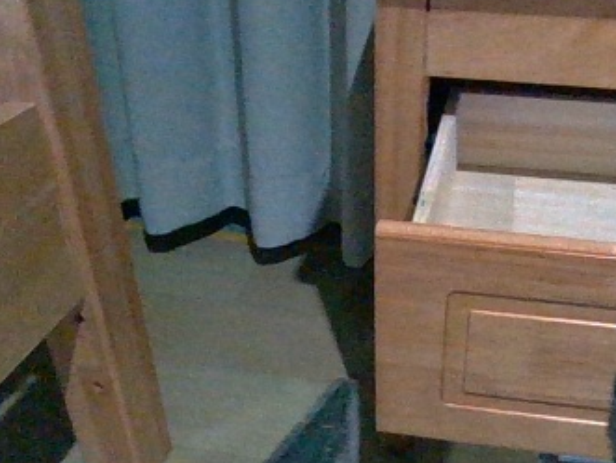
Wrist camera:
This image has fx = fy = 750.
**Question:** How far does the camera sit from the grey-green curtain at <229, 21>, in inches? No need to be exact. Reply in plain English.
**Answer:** Measured from the camera, the grey-green curtain at <229, 21> is 37 in away.

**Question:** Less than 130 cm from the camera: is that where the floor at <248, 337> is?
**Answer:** Yes.

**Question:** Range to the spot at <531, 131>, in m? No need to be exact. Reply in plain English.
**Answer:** The depth of the spot at <531, 131> is 0.59 m.

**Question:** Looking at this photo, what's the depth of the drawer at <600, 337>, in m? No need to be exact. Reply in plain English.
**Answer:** The distance between the lens and the drawer at <600, 337> is 0.36 m.

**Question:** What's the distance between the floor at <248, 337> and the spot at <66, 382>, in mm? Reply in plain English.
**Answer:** The spot at <66, 382> lies at a distance from the floor at <248, 337> of about 285 mm.

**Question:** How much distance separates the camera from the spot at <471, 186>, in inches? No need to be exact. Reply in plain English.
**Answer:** From where the picture was taken, the spot at <471, 186> is about 24 in away.

